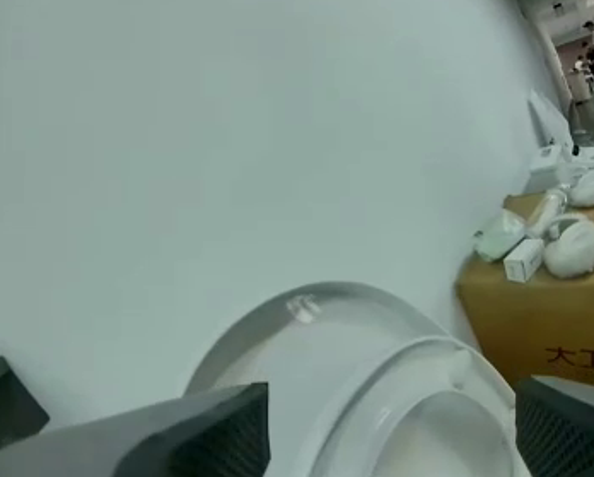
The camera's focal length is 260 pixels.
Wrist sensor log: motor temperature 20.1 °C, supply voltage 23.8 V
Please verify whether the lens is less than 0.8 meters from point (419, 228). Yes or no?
Yes
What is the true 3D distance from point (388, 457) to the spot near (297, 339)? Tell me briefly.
Straight-line distance, point (388, 457) to the spot near (297, 339): 0.179 meters.
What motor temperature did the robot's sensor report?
20.1 °C
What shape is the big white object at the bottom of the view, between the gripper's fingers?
It is round, with curved rims.
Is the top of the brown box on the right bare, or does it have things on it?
It has several mostly white items sitting on it.
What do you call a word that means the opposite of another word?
An antonym
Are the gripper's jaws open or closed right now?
The gripper is open, with a wide gap between its jaws.
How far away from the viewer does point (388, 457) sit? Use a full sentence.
Relative to the camera, point (388, 457) sits at a depth of 0.228 meters.
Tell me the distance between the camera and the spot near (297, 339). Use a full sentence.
The z-distance from the camera to the spot near (297, 339) is 0.257 meters.
